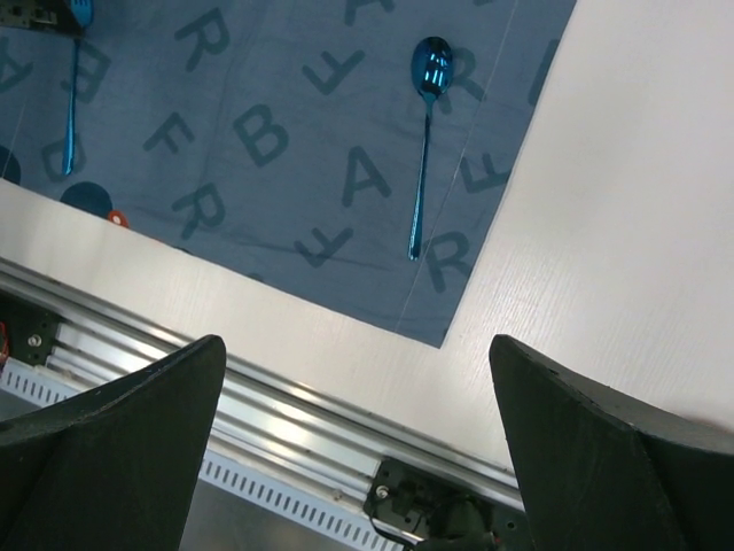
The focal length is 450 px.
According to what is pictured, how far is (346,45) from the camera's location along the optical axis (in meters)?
0.443

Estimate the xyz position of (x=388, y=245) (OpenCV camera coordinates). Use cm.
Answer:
(2.2, -3.5, 46.2)

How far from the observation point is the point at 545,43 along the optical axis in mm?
419

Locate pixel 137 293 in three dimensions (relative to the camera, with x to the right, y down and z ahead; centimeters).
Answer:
(-26.3, 1.6, 51.1)

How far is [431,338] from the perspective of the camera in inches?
18.35

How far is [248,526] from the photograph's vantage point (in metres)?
0.522

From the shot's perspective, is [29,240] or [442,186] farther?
[29,240]

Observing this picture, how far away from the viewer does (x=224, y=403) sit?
51.0cm

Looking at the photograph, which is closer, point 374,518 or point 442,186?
point 442,186

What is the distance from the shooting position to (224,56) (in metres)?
0.459

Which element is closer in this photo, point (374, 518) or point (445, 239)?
point (445, 239)

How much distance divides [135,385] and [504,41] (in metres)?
0.448

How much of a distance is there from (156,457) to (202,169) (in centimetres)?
43.0

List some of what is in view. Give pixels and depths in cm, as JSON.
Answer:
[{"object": "aluminium rail", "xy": [287, 403], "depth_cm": 50.0}]

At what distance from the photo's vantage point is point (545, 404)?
105 mm

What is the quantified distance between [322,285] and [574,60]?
0.326m

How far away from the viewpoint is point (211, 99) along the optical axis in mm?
467

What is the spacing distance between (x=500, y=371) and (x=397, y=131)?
35.5 cm
